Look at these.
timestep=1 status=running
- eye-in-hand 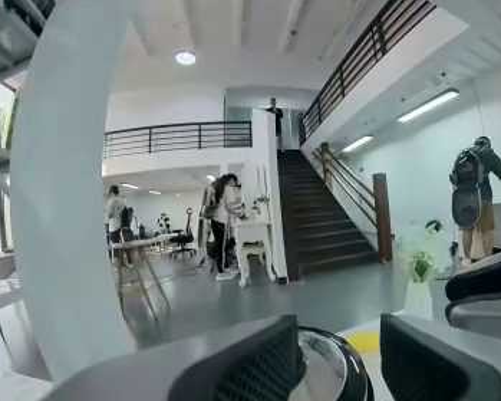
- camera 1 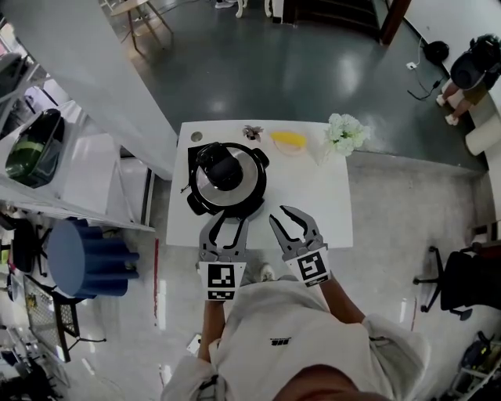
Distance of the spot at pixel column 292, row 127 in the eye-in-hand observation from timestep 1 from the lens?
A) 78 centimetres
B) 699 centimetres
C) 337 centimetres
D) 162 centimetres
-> B
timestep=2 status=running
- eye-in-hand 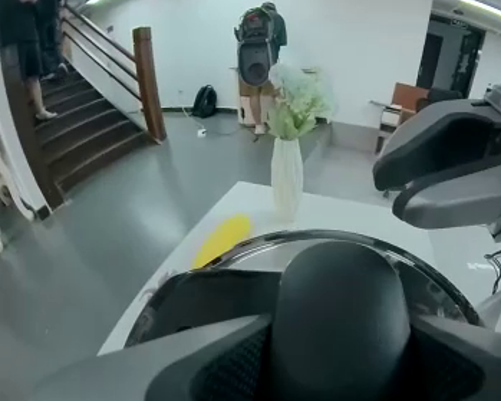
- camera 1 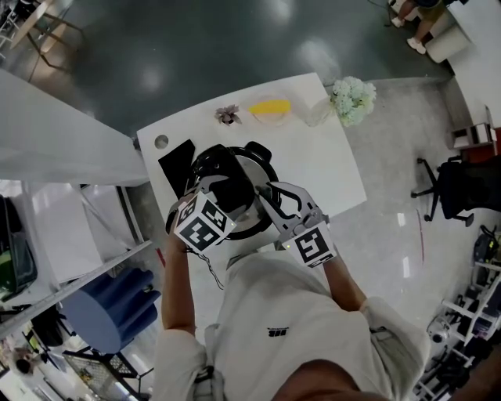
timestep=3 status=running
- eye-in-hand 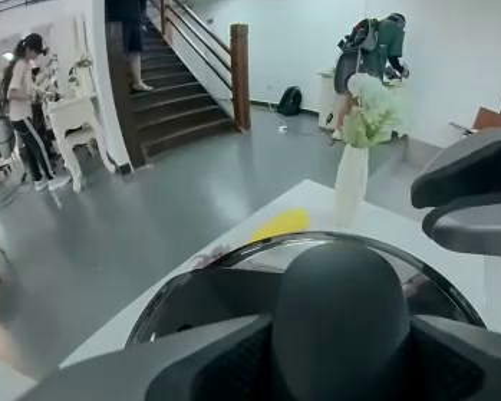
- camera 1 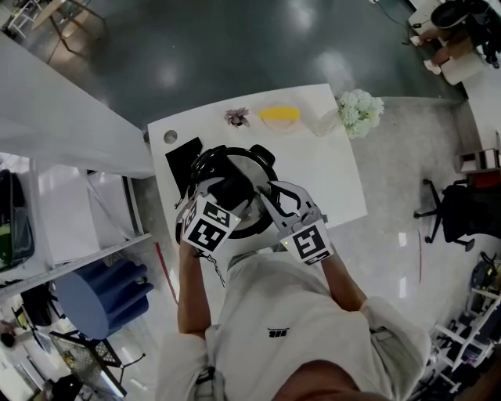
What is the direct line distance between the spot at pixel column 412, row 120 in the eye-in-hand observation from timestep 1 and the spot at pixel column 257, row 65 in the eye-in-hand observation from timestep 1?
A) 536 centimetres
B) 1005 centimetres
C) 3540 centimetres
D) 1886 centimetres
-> A
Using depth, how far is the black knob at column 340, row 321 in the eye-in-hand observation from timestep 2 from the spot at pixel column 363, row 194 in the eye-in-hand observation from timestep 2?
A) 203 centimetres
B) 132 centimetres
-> A
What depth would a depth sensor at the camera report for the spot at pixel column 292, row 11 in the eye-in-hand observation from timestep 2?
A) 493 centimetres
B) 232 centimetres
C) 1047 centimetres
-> B
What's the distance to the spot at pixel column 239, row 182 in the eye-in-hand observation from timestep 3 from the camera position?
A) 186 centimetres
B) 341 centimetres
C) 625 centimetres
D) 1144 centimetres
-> A
